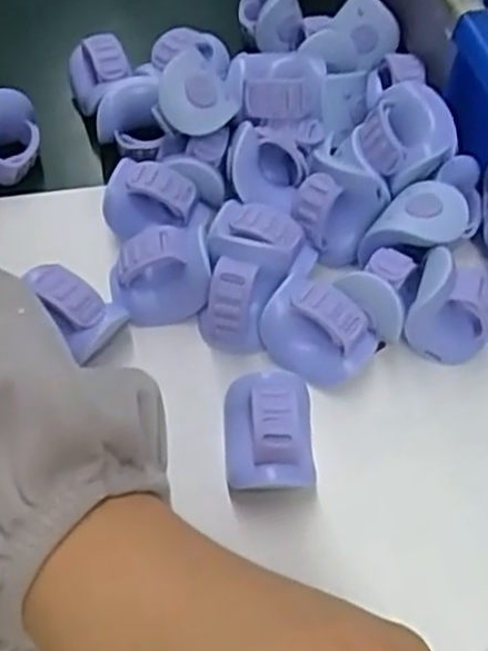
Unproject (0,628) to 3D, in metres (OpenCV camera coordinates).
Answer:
(-0.058, 0.072, 0.180)

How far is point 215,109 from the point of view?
0.304 metres

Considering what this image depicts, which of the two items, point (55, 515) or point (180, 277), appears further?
point (180, 277)

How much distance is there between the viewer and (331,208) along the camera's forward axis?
11.84 inches

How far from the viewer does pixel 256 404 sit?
0.255 meters

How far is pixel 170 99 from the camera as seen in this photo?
1.001 ft

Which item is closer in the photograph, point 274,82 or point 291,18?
point 274,82

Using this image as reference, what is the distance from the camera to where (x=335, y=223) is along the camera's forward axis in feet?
1.006

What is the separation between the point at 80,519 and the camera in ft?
0.578

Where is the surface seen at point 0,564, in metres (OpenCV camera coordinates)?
(-0.055, 0.054, 0.170)

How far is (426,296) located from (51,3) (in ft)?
1.006

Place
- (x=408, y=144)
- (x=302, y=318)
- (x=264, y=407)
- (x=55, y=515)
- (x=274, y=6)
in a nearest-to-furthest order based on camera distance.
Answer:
(x=55, y=515)
(x=264, y=407)
(x=302, y=318)
(x=408, y=144)
(x=274, y=6)

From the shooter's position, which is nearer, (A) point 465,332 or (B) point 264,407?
(B) point 264,407

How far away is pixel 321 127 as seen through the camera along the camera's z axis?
32.8 centimetres

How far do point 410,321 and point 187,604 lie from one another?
15.6cm

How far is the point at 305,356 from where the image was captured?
281 millimetres

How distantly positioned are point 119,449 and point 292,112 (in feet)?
0.602

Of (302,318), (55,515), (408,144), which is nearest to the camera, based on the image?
(55,515)

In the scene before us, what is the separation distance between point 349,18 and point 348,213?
0.393ft

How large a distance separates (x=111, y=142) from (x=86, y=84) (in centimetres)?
2.9

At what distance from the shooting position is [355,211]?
308 millimetres

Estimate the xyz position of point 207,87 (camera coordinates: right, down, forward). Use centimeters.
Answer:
(-1.4, -8.9, 30.4)

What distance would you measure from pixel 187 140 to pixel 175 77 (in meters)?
0.023
